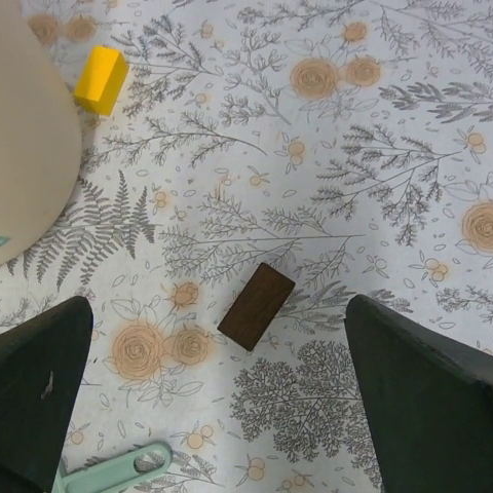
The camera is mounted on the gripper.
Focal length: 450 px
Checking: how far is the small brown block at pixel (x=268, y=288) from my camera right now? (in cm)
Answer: The small brown block at pixel (x=268, y=288) sits about 32.4 centimeters away.
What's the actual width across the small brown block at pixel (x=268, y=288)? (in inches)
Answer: 1.1 inches or so.
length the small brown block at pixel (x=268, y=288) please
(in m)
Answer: Somewhere around 0.059 meters.
